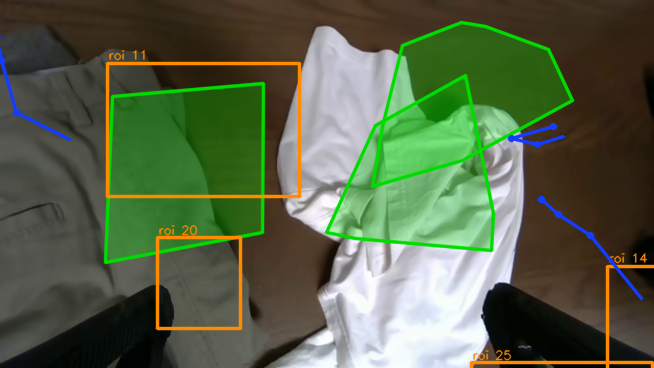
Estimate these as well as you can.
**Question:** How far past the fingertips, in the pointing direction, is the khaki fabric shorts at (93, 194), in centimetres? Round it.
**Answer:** 13 cm

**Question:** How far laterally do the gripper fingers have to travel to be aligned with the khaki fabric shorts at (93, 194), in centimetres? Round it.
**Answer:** left: 17 cm

